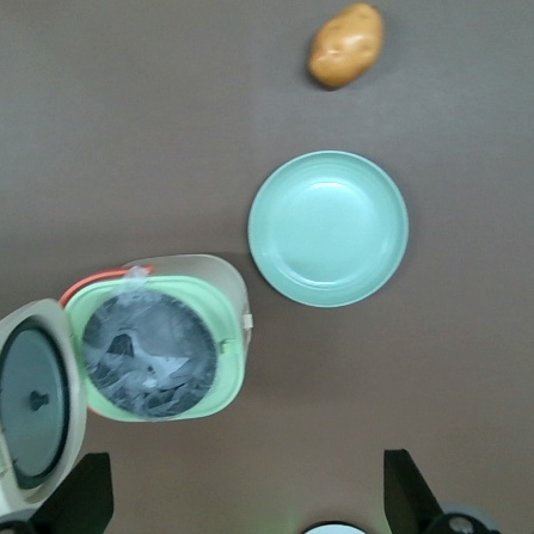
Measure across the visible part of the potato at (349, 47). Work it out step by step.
Physical size ≈ 6.5 cm
Opposite edges: (326, 23), (368, 66)
Size in pixels = √((368 - 326)² + (66 - 23)²) = 60 px
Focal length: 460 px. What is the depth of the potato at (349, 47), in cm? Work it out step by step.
Depth = focal length × physical size / size in pixels = 460 × 6.5 / 60 = 49.8 cm
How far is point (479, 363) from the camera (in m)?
0.650
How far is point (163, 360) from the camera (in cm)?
46.5
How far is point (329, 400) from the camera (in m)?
0.675
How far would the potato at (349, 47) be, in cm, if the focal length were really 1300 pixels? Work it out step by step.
Depth = focal length × physical size / size in pixels = 1300 × 6.5 / 60 = 140.8 cm
